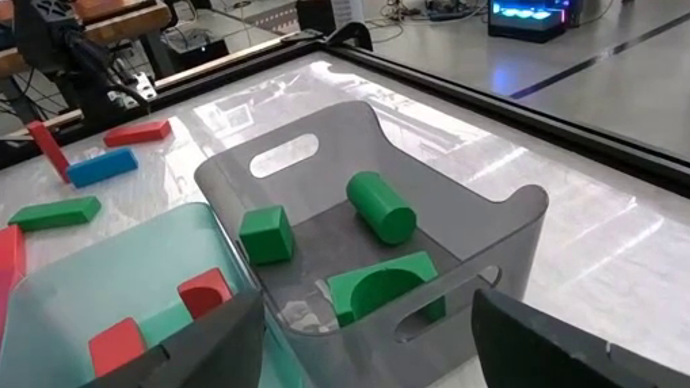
left or right of the jaws: the translucent teal tray at [111, 284]

left

need the TCP aimed at the grey handled tray at [374, 360], camera frame up or down?

down

fingertips to the translucent teal tray at [111, 284], forward component along the tool axis only, in mm? A rough figure will do. Just the number.

164

How far away from the viewer does the grey handled tray at [374, 360] sit, in mm? A rough figure will do. Just the number.

191

